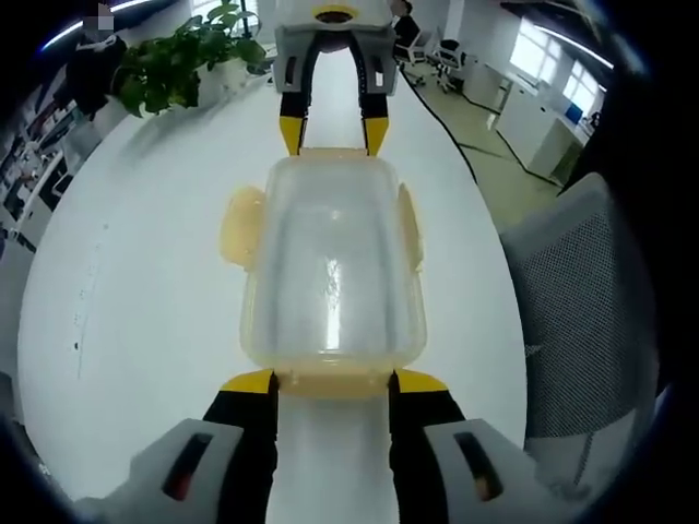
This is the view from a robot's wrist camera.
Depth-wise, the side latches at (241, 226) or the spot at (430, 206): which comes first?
The side latches at (241, 226).
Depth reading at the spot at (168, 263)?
~20.9 centimeters.
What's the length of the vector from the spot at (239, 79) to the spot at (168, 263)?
~47.9 centimeters.
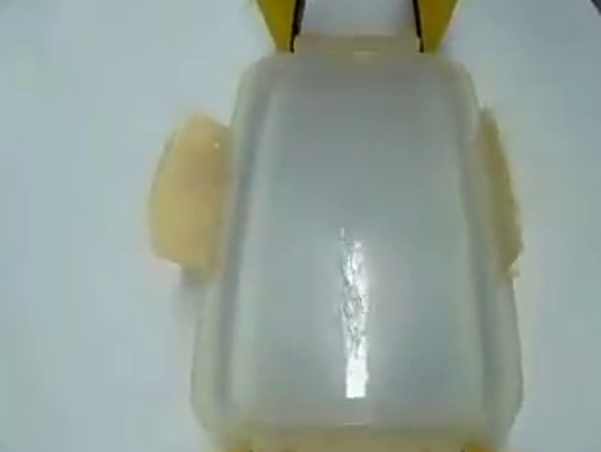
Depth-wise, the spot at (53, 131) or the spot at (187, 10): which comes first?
The spot at (53, 131).
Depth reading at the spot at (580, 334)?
~12.1 centimeters.
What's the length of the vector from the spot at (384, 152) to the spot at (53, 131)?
~19.4 centimeters.
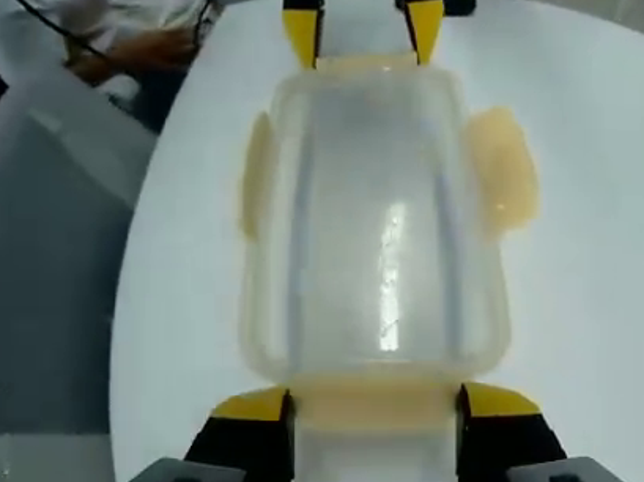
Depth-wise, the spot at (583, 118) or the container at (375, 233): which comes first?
The container at (375, 233).
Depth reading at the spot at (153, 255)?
~25.3 centimeters.
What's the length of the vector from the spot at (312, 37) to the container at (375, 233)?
~12.8 centimeters.
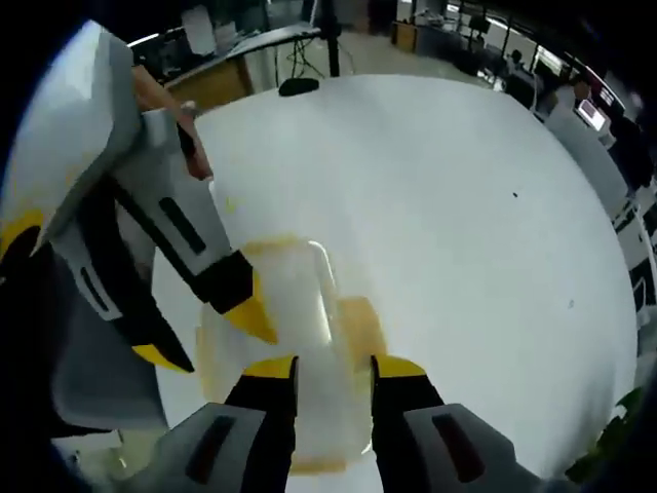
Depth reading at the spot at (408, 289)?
~21.3 centimeters.
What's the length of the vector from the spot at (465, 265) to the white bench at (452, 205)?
~8.5 centimeters.
